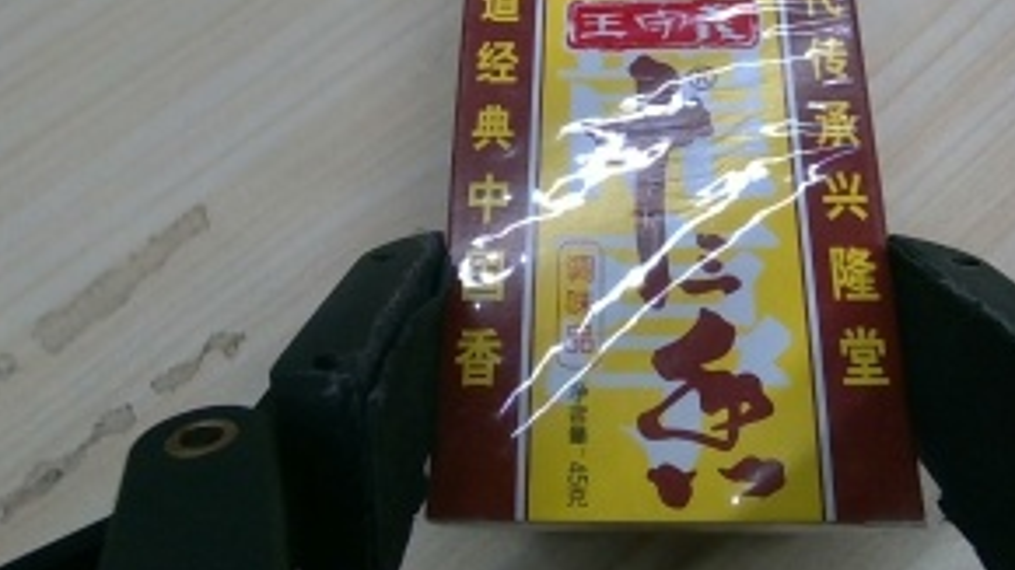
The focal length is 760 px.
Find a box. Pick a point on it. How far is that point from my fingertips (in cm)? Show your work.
Where the fingertips would meet: pixel (663, 292), depth ≈ 11.4 cm
Box: pixel (673, 379), depth ≈ 8.2 cm
Forward = object depth - fingertip depth = 8.2 - 11.4 = -3.2 cm
Right of the fingertips ≈ -0.2 cm
Down from the fingertips ≈ 0.7 cm
Total distance = √(forward² + right² + down²) = √((-3.2)² + (-0.2)² + 0.7²) = 3.3 cm
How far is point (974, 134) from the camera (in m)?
0.138
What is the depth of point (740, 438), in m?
0.080
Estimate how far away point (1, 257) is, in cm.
15.3
